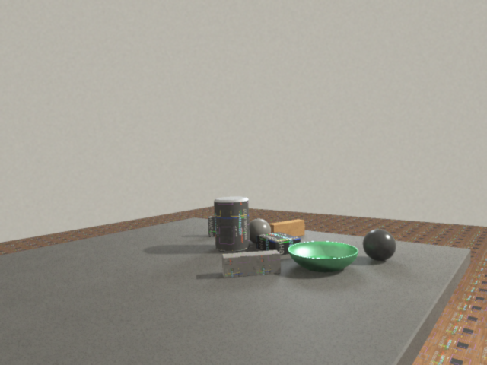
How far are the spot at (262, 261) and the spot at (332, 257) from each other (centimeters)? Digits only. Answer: 14.7
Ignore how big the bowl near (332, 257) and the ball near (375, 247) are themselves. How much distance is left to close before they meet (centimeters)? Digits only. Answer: 2.5
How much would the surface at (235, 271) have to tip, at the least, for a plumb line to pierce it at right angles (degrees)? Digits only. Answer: 90
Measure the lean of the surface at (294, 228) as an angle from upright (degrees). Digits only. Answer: 0
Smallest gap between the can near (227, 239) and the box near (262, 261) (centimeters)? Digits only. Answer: 12.6
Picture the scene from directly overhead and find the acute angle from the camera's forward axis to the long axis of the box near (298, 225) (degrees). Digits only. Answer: 58
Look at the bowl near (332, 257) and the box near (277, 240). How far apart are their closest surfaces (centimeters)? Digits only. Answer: 4.1
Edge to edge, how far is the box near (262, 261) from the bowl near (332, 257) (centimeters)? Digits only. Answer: 2.1
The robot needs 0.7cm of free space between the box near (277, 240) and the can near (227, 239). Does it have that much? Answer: yes
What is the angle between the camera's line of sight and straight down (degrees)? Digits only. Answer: 86
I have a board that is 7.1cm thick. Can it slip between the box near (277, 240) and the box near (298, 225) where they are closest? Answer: no
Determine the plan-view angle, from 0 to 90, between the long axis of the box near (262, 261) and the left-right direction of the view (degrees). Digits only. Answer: 9
